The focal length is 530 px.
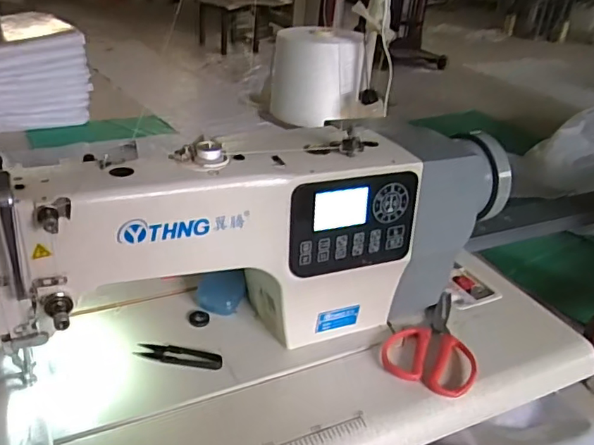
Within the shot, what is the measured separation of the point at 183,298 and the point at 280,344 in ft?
0.487

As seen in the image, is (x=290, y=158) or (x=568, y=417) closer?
(x=290, y=158)

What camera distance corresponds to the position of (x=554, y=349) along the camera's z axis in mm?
689

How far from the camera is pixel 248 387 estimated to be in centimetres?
57.6

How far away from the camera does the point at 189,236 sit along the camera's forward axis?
0.494 m

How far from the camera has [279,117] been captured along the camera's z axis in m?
1.021

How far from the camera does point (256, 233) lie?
524 mm

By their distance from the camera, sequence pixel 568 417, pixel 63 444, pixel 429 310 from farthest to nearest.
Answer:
pixel 568 417 → pixel 429 310 → pixel 63 444

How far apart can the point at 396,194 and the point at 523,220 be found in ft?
3.571

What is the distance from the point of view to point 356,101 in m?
0.941

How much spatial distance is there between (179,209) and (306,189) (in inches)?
4.97

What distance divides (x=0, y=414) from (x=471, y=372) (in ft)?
1.633

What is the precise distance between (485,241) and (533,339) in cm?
97.3

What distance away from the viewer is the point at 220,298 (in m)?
0.658

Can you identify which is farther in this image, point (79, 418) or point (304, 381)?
point (304, 381)

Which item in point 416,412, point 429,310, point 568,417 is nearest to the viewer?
point 416,412

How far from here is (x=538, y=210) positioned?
149.7 cm

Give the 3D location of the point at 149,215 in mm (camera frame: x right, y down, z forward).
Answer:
(-131, -6, 469)

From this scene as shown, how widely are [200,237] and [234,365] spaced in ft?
0.582

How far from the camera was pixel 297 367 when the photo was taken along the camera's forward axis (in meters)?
0.605

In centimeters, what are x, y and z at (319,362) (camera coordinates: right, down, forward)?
(2.5, 15.9, 61.2)

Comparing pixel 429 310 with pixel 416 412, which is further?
pixel 429 310

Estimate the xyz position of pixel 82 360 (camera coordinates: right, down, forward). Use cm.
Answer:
(-23.6, 15.2, 57.8)
